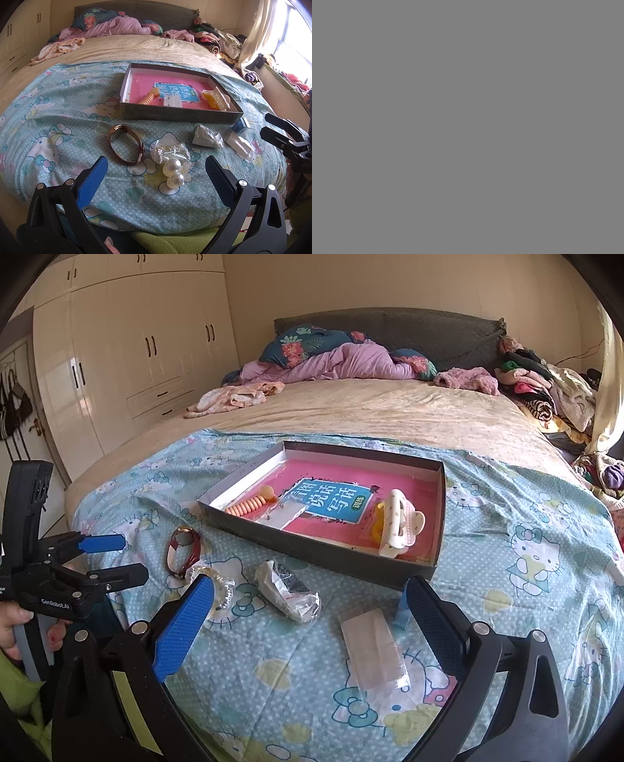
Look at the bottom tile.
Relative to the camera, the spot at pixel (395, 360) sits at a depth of 1.267 meters.
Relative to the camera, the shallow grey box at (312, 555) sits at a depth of 0.243 meters.
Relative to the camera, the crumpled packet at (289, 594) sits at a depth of 0.209 meters.
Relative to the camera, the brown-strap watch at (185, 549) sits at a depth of 0.300 meters.
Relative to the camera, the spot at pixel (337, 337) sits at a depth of 1.345 meters.
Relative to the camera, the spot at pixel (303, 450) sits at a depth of 0.447 meters.
